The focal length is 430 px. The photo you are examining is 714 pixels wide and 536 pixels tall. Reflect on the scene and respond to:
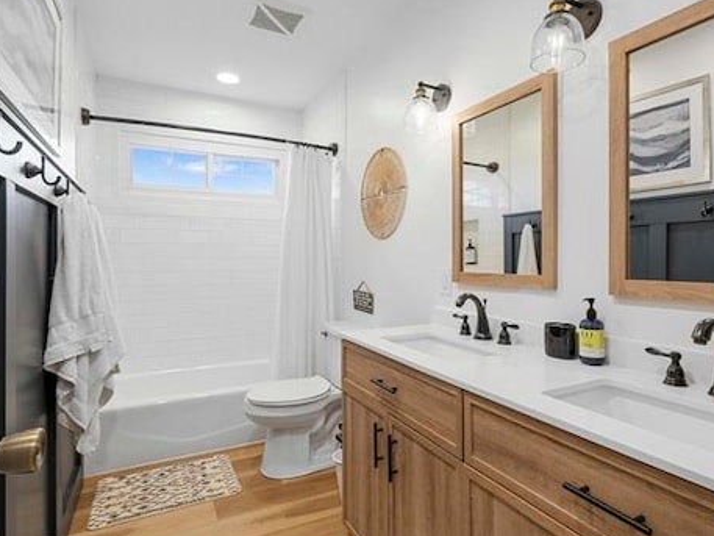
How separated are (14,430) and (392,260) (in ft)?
5.74

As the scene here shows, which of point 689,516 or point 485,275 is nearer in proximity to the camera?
point 689,516

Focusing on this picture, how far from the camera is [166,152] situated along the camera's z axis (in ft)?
11.3

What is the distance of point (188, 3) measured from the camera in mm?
2238

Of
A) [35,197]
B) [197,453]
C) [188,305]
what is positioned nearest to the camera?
[35,197]

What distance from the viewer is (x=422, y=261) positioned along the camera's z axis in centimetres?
217

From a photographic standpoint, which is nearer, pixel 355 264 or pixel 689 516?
pixel 689 516

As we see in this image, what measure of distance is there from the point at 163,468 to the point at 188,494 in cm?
40

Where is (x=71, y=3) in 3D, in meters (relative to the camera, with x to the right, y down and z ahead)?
(-1.40, -1.30, 2.12)

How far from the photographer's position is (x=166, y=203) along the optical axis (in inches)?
134

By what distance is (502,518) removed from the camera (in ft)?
3.36

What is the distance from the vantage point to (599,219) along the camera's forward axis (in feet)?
4.32

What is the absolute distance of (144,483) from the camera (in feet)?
7.91

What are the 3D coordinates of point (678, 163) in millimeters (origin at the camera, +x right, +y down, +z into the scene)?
(871, -283, 1125)

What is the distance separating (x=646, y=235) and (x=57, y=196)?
6.95ft

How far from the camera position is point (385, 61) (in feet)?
8.12

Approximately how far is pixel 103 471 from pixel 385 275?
1.99 m

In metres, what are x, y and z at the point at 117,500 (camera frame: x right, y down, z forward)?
(-1.23, 1.20, 2.25)

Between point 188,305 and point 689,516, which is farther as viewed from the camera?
point 188,305

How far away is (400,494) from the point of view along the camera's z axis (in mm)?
1429

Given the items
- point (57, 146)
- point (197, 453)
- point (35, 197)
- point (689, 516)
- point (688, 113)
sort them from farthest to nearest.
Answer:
point (197, 453)
point (57, 146)
point (35, 197)
point (688, 113)
point (689, 516)

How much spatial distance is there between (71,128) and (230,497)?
2.06 metres

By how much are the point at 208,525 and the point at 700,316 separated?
84.1 inches
